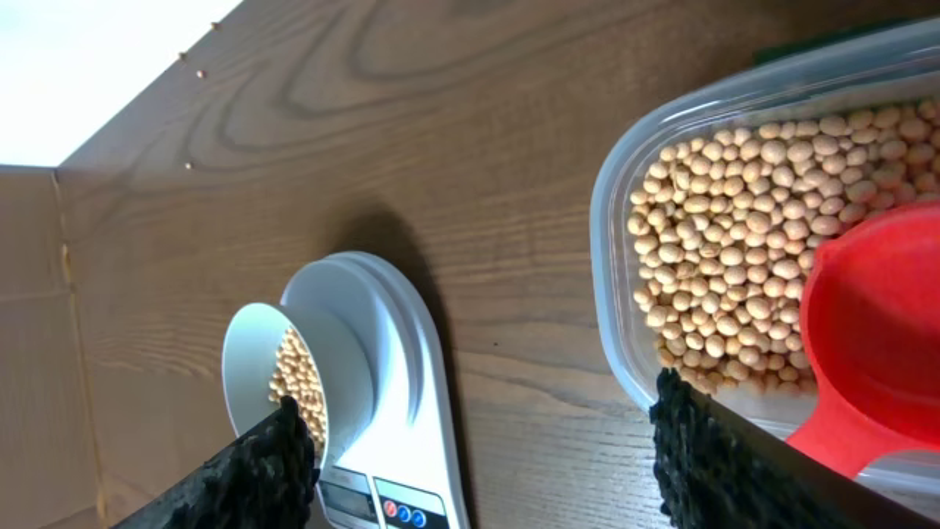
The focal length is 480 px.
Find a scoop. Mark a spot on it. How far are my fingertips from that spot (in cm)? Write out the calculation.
Where the fingertips would meet: pixel (464, 436), depth ≈ 9.5 cm
Scoop: pixel (870, 307), depth ≈ 13.6 cm
Forward = object depth - fingertip depth = 13.6 - 9.5 = 4.1 cm
Right of the fingertips ≈ 11.7 cm
Down from the fingertips ≈ -2.2 cm
Total distance = √(forward² + right² + down²) = √(4.1² + 11.7² + (-2.2)²) = 12.6 cm
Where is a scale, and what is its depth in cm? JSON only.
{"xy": [389, 485], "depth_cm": 33.3}
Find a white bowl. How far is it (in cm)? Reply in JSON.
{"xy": [259, 325], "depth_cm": 32.5}
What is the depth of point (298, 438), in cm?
9.6
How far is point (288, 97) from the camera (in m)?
0.40
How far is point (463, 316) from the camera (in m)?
0.30
